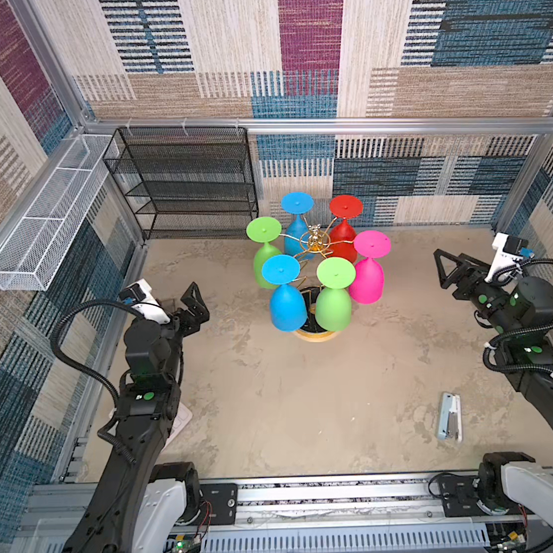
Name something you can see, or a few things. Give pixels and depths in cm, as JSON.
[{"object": "black wire shelf", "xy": [179, 183], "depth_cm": 111.3}, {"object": "silver stapler", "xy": [450, 410], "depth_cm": 83.8}]
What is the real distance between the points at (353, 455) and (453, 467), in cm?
21.2
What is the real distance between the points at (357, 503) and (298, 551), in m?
0.139
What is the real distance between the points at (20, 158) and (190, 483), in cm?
71.0
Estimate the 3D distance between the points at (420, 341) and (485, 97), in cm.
63.2
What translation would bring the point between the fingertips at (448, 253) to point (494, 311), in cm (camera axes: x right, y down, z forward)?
4.3, 10.5, -10.2
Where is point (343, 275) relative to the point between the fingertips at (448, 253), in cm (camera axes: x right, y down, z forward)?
-21.7, 4.3, -3.7
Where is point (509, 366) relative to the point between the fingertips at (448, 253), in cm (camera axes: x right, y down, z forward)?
3.4, 18.5, -17.0
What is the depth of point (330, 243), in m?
0.799
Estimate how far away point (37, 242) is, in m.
0.738
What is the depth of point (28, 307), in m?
0.772
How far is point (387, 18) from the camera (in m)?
0.786
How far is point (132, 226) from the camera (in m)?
1.232
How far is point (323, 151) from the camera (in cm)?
104.8
